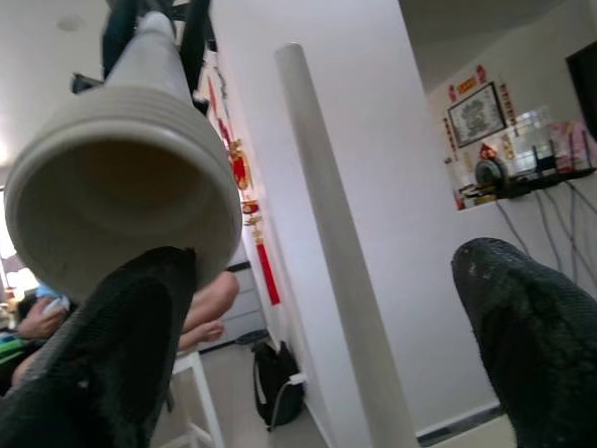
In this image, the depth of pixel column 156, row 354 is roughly 7.5 cm.
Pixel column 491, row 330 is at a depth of 8.0 cm.
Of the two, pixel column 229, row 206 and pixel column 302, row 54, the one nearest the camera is pixel column 229, row 206.
